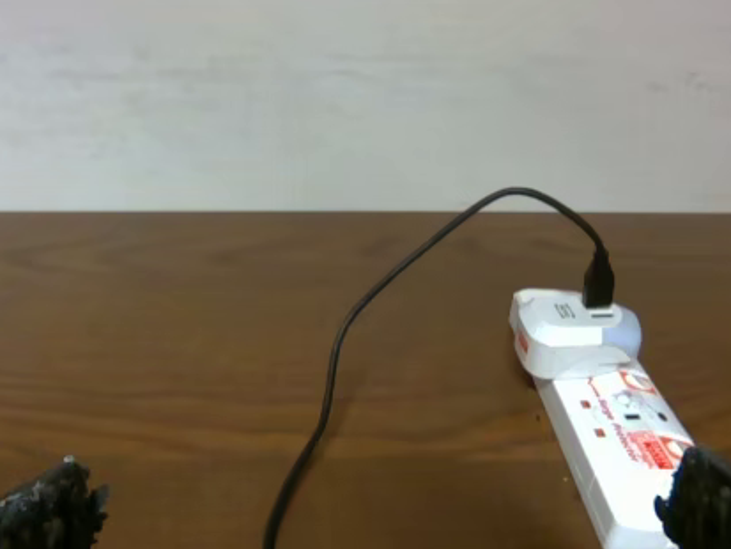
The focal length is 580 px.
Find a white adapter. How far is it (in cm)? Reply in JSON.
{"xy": [622, 433], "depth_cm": 30.0}
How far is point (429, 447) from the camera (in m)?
0.328
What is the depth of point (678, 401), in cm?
35.8
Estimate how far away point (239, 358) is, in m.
0.399
